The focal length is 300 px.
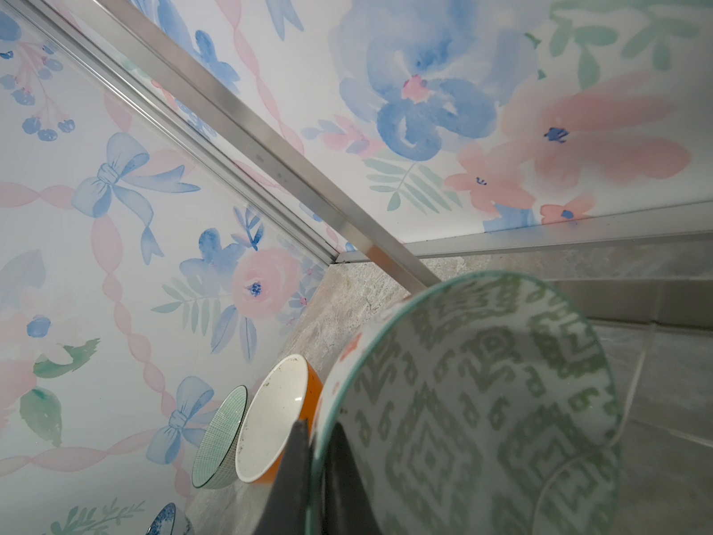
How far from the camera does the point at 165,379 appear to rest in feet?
1.59

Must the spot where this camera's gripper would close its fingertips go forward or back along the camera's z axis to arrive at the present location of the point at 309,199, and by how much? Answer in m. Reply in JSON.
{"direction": "forward", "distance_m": 0.055}

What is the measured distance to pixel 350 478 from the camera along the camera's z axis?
6.9 cm

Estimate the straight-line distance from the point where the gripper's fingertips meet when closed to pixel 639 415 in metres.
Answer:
0.15

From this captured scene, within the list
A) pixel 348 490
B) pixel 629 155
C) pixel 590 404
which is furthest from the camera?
pixel 629 155

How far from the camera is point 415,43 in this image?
21.1 centimetres

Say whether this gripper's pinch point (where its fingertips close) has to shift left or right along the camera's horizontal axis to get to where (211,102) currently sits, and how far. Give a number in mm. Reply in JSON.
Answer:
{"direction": "left", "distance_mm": 48}

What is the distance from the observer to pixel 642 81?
174 millimetres

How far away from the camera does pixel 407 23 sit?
0.20 metres

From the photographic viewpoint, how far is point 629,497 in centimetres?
14.1

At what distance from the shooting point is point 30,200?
39.1 centimetres

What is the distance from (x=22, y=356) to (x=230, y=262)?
0.33m

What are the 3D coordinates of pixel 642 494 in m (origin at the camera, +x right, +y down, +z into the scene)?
(0.116, 0.087, 0.139)

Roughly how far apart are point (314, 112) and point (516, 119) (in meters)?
0.19

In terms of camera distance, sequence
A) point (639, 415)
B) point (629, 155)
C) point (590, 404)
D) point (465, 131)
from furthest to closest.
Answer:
point (465, 131)
point (629, 155)
point (639, 415)
point (590, 404)

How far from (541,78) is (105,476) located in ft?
2.33

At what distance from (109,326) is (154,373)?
0.10 m

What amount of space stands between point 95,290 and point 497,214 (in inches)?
22.53

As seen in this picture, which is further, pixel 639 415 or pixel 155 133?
pixel 155 133

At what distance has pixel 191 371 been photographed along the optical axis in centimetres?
50.6

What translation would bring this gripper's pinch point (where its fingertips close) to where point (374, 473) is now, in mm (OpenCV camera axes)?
(19, 14, 9)

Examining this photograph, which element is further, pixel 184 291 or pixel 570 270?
pixel 184 291

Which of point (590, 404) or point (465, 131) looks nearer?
point (590, 404)

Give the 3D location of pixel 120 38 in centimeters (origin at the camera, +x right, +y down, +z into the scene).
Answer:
(-9.4, -8.6, 10.8)

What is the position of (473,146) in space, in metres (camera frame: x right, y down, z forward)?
(0.091, -0.090, 0.253)

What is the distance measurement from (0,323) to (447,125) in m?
0.62

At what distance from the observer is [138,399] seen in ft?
1.52
